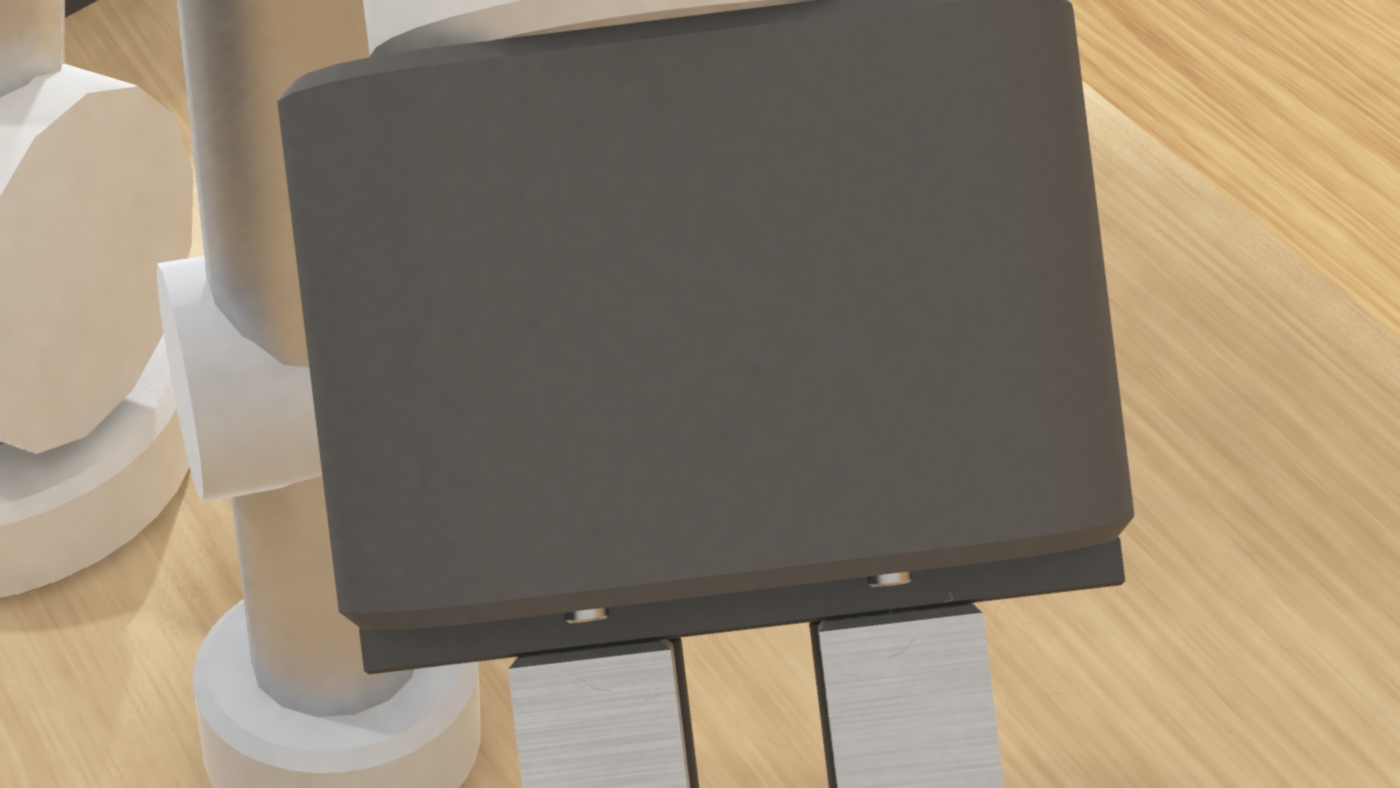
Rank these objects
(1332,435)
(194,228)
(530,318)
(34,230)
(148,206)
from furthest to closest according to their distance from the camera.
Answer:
(194,228), (1332,435), (148,206), (34,230), (530,318)

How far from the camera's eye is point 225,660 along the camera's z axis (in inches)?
26.99

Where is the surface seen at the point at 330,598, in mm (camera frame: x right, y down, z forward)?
(-92, 51, 644)

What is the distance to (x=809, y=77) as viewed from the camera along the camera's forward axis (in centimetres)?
28.0

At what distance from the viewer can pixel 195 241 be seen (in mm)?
888

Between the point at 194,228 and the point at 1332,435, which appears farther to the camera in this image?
the point at 194,228

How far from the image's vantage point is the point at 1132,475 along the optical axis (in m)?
0.807

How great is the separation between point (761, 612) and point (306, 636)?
36.9cm

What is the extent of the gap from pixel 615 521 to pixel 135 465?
0.499m

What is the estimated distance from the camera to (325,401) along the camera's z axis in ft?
0.953

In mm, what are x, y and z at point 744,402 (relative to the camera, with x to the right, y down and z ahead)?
(5, 1, 280)

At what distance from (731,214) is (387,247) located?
0.124 feet

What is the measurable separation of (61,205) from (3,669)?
134mm

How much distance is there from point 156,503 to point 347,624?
0.471 feet

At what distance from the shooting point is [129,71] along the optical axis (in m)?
0.969

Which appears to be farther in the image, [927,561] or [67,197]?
[67,197]

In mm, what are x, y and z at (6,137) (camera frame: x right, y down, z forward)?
(-183, -68, 681)

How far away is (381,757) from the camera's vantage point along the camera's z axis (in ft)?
2.179

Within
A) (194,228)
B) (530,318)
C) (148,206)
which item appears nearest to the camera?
(530,318)

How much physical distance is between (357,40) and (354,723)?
0.206 meters

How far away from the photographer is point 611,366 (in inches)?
11.03

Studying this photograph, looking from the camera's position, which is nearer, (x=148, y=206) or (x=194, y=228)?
(x=148, y=206)

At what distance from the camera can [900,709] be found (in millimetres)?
298
